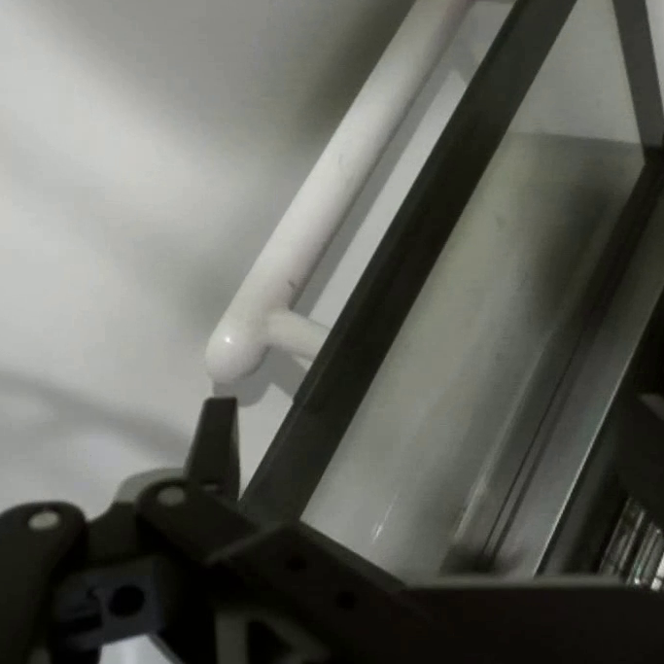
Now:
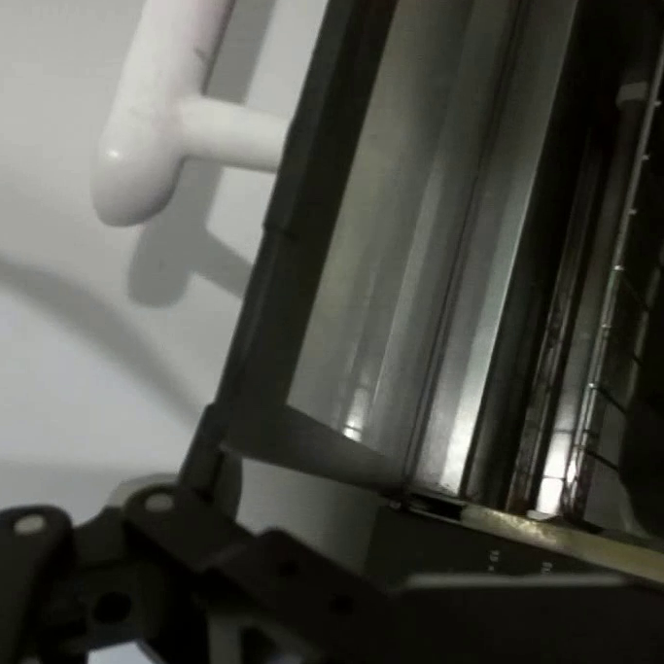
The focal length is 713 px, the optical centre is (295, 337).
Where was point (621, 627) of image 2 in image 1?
on the gripper
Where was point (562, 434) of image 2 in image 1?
hidden
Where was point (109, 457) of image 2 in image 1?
hidden
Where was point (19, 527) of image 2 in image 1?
on the gripper
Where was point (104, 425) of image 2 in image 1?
hidden
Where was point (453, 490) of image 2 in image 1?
hidden
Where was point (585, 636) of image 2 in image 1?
on the gripper
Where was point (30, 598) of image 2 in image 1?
on the gripper
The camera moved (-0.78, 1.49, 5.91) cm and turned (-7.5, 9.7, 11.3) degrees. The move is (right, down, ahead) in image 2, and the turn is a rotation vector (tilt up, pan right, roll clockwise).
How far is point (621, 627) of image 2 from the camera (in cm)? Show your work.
In image 1: it moves with the camera, so can't triangulate
Depth by eye ≈ 8.8 cm
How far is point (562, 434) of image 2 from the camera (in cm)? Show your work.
In image 1: hidden, so can't triangulate
Depth by eye ≈ 32.2 cm
